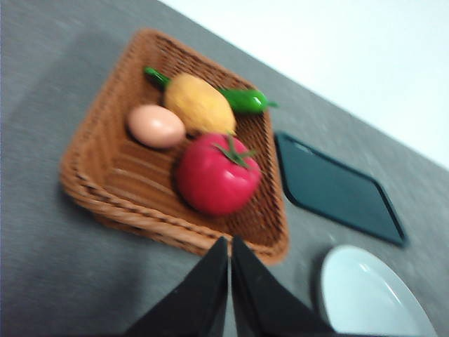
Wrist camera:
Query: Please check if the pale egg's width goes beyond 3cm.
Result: yes
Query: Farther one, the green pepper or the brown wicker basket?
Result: green pepper
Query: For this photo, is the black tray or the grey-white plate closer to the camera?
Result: grey-white plate
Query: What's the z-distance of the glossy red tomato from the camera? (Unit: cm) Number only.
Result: 27.6
